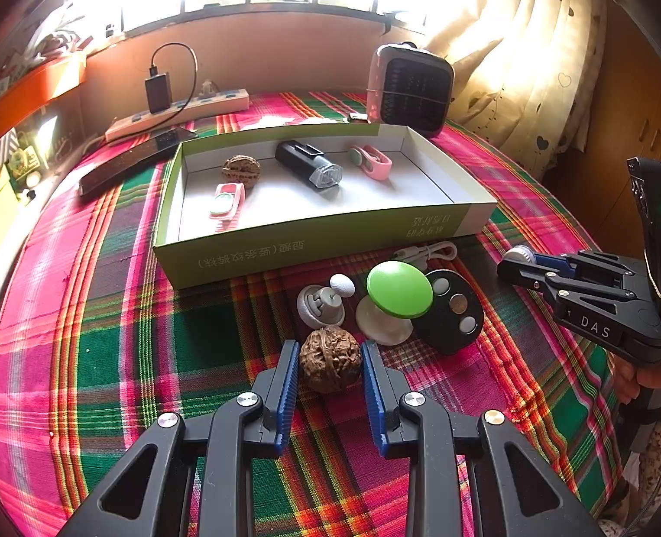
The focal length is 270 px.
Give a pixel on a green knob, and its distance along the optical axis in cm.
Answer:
(399, 289), 12.1 cm

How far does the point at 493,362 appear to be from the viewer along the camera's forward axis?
13.1 cm

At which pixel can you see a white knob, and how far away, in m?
[323,304], 0.124 m

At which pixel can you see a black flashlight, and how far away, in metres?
(308, 163), 0.208 metres

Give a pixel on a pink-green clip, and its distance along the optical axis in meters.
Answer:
(227,202), 0.159 meters

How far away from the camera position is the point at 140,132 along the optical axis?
0.31 meters

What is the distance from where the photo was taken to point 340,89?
518 millimetres

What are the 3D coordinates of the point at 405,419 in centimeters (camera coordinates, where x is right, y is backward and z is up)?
(2.3, -7.0, -4.6)

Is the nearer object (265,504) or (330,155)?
(265,504)

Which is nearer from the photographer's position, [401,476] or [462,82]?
[401,476]

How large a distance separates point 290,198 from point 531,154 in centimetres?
90.7

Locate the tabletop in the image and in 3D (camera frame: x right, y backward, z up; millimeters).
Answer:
(112, 332), at (-130, -116, -36)

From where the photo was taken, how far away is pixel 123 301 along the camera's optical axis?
0.13m

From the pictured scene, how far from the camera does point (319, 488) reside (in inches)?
3.34

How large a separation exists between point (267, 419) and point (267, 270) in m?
0.10

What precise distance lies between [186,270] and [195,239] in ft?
0.07

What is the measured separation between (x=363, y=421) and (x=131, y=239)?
20.2cm

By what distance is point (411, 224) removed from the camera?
164 mm

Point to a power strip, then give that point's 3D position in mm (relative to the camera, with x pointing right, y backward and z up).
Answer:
(214, 105), at (-183, -338, 262)

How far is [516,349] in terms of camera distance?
13.7 centimetres

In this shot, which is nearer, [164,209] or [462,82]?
[164,209]

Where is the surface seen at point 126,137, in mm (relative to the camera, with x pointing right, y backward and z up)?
(-326, -296, 217)

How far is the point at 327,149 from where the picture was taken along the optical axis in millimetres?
257
